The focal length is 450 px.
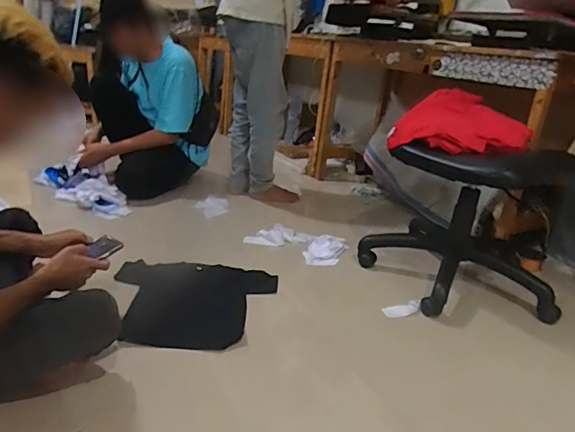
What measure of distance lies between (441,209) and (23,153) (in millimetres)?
1720

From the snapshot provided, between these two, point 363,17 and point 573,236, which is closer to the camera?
point 573,236

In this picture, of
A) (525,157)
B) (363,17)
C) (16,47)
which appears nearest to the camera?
(16,47)

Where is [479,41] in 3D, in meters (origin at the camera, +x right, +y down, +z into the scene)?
(0.774, -0.703, 1.826)

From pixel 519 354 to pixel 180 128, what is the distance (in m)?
1.725

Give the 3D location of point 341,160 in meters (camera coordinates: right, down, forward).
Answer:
(0.326, -0.336, 2.759)

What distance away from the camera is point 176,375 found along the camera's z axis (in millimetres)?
1021

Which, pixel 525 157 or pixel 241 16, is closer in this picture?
pixel 525 157

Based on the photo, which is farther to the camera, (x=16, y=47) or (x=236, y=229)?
(x=236, y=229)

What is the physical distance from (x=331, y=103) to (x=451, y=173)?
4.462 feet

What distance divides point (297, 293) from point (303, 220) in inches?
26.61

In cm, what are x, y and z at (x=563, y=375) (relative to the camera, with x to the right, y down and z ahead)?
(68.9, 39.7, 113.0)

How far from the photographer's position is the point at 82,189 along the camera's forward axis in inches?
71.97

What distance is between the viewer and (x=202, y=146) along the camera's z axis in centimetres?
218.0

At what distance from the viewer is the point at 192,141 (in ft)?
6.807

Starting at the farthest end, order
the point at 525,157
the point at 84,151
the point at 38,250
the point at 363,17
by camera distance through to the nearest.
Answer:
1. the point at 363,17
2. the point at 84,151
3. the point at 525,157
4. the point at 38,250

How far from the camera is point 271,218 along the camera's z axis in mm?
2029

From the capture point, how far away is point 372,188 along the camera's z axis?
2.487 metres

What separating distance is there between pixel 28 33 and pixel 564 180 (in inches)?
73.25

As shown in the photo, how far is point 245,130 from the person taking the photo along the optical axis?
2093 millimetres

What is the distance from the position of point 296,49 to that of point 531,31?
1196 mm

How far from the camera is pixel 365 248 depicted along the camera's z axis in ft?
5.056

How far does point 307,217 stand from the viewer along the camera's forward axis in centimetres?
201.6
